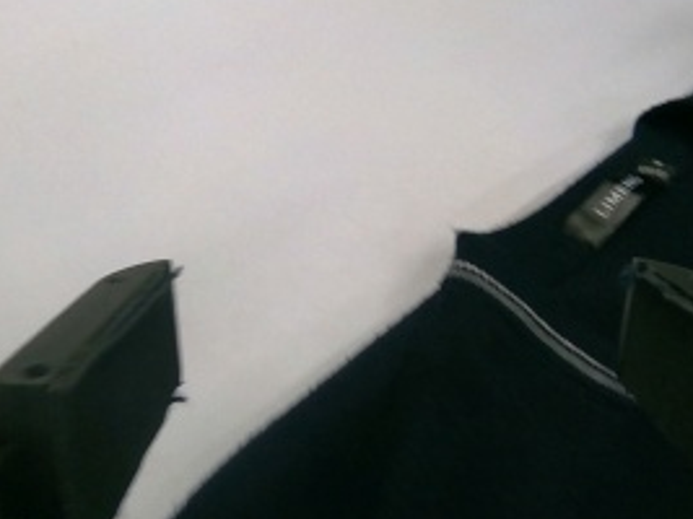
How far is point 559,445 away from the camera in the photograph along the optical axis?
0.17 metres

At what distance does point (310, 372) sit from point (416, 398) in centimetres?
3.9

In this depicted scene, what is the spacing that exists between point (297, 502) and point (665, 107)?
9.64 inches

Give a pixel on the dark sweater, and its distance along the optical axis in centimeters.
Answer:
(515, 463), 16.3 centimeters

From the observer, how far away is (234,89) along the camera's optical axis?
294 mm

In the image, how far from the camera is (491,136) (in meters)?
0.28

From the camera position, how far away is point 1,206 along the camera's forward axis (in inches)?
9.11

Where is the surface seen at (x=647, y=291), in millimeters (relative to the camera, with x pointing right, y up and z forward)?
(47, -5, 88)

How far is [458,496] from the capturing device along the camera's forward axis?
15.5cm

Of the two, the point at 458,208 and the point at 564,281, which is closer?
the point at 564,281

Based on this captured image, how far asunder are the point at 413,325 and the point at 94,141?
0.17 meters

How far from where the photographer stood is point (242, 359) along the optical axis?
195mm

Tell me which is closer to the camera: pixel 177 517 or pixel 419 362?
pixel 177 517

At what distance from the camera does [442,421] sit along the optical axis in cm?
16.9

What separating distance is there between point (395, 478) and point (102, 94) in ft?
0.78

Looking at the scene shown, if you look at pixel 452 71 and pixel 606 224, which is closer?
pixel 606 224

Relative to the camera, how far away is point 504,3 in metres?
0.38

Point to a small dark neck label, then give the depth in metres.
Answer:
(611, 206), 0.231 metres

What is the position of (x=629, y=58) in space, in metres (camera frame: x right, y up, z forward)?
(0.173, 0.123, 0.343)
